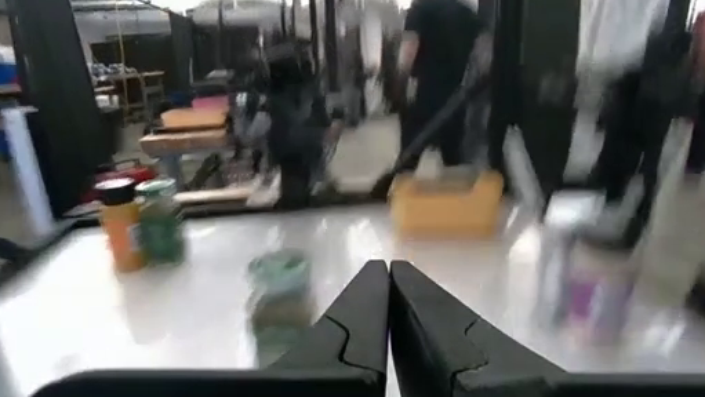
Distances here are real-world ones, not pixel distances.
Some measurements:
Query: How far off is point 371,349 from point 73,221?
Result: About 81.3 centimetres.
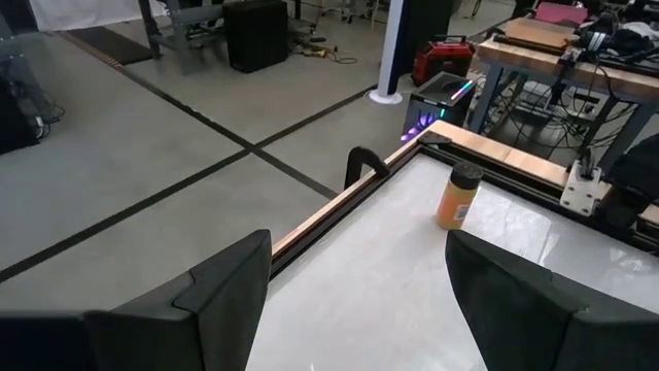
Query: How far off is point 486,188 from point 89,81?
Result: About 358.3 centimetres.
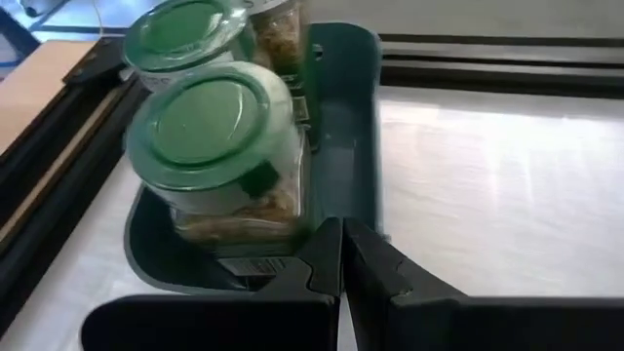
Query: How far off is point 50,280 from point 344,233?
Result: About 19.6 centimetres.
